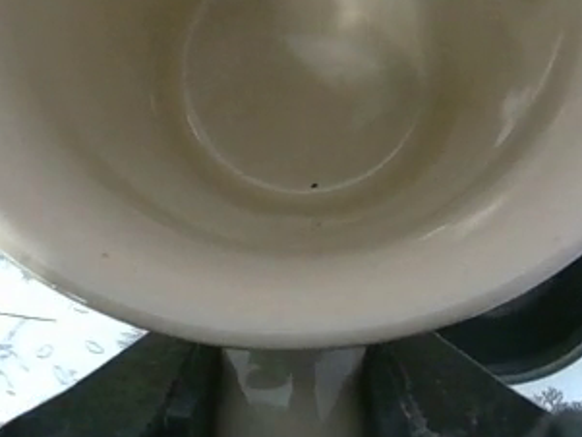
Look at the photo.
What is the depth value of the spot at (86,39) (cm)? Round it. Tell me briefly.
The distance from the camera to the spot at (86,39) is 12 centimetres.
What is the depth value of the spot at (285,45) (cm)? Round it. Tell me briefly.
The distance from the camera to the spot at (285,45) is 15 centimetres.
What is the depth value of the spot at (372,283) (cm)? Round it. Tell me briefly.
The distance from the camera to the spot at (372,283) is 8 centimetres.
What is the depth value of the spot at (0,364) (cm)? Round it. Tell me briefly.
The distance from the camera to the spot at (0,364) is 29 centimetres.
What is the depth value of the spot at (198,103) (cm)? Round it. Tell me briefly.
The distance from the camera to the spot at (198,103) is 15 centimetres.
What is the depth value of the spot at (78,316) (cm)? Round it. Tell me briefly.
The distance from the camera to the spot at (78,316) is 29 centimetres.
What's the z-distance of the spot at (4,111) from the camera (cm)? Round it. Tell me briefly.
The distance between the lens and the spot at (4,111) is 9 centimetres.
